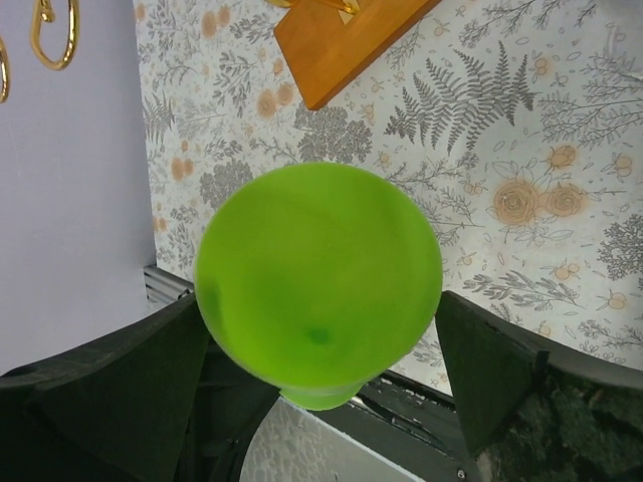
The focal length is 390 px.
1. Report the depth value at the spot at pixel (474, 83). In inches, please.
About 15.0 in.
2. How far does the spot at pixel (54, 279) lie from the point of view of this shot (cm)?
Looks like 79.8 cm.
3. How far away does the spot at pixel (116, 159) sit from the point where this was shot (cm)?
That's 83.8 cm.
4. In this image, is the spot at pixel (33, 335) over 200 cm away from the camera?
No
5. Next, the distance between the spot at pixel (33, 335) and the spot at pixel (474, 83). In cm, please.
approx 90.7 cm
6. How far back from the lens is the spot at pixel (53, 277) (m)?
It's roughly 0.795 m from the lens.
